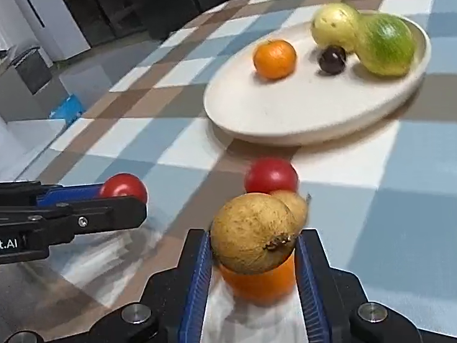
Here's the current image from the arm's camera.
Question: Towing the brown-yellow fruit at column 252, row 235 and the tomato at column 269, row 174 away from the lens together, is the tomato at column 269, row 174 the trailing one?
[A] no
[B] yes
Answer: [A] no

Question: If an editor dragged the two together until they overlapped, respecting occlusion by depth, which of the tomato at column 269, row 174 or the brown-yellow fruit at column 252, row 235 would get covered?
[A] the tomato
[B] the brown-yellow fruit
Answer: [A] the tomato

